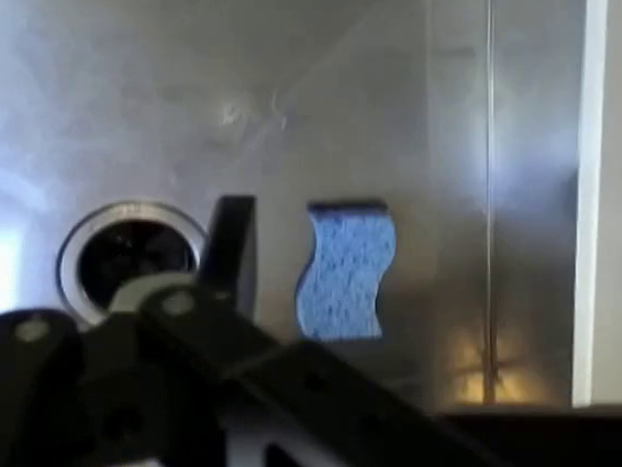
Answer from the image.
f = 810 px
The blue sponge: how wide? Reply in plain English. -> 5.9 centimeters, roughly.
